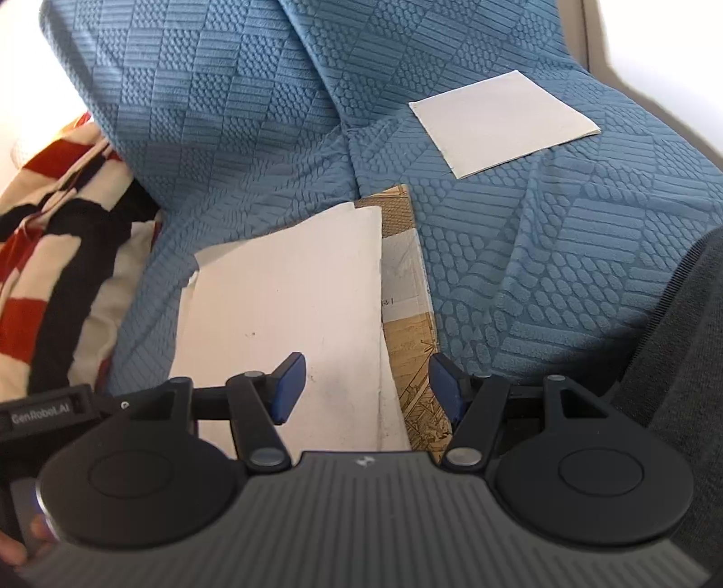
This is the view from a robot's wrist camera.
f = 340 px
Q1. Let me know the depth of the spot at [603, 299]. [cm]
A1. 17.2

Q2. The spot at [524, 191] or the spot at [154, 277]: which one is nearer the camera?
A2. spot at [524, 191]

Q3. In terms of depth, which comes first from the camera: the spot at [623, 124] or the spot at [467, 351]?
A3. spot at [467, 351]

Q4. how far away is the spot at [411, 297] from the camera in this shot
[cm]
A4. 22.8

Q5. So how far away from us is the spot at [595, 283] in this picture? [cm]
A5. 18.0

